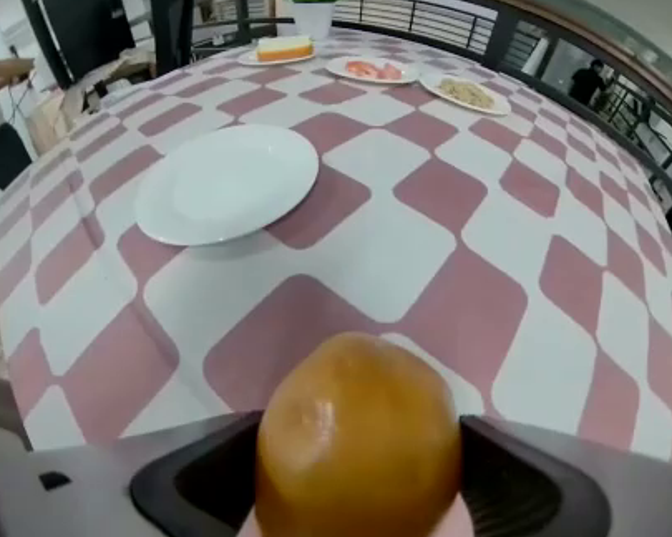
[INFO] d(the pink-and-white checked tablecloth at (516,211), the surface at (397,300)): 15 cm
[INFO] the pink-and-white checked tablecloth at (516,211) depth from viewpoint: 19 cm
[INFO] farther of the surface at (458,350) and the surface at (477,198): the surface at (477,198)
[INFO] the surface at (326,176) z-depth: 20 cm
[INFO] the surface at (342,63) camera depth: 37 cm
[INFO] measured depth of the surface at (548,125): 33 cm
